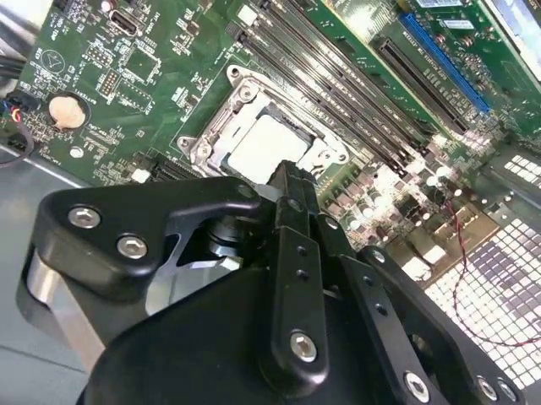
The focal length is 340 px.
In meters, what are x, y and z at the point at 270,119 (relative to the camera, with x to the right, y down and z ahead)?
(0.001, -0.051, 0.211)

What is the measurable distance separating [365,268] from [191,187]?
0.056m

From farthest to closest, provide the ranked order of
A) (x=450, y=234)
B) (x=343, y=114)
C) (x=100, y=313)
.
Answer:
(x=450, y=234) > (x=343, y=114) > (x=100, y=313)

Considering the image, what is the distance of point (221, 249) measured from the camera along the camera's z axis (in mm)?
106

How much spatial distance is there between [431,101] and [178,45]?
161mm

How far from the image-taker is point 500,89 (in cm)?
18.0

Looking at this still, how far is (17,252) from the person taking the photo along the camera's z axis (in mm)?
161

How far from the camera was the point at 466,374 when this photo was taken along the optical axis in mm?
77

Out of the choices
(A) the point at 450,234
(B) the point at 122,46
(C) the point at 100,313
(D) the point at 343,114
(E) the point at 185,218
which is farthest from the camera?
(A) the point at 450,234

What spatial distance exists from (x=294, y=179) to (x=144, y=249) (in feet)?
0.275

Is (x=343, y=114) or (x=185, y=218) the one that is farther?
(x=343, y=114)

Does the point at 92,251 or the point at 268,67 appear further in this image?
the point at 268,67

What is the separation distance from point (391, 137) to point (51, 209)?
0.214 meters

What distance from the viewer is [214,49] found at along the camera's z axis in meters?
0.194

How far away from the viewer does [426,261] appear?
0.260 meters

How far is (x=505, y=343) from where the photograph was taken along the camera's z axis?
0.202 meters

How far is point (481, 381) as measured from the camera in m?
0.076

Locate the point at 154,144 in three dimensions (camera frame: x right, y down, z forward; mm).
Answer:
(-75, -37, 219)

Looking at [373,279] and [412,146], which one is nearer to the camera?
[373,279]

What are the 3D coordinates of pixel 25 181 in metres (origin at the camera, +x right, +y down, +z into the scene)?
(-0.143, -0.011, 0.196)

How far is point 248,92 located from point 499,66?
5.16 inches

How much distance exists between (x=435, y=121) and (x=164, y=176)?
0.602ft

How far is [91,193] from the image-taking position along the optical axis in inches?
3.04
